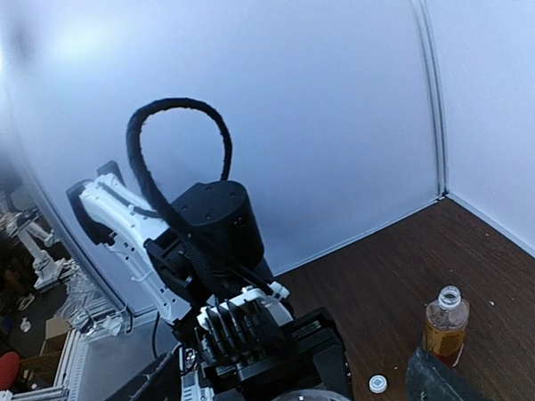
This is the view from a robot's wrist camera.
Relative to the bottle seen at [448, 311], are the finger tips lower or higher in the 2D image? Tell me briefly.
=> The finger tips are lower in the 2D image.
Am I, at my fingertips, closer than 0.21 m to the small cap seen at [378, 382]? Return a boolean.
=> false
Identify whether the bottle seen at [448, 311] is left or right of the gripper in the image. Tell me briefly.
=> The bottle seen at [448, 311] lies to the gripper's right.
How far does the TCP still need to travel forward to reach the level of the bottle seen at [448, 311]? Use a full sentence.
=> The approach depth from the fingertips to the bottle seen at [448, 311] is about 21.2 cm.
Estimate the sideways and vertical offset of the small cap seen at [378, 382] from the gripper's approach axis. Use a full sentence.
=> It's 15.0 cm right and 35.7 cm down in the gripper's frame.
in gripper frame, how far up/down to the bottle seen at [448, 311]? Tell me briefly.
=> Move the gripper 18.2 cm down.
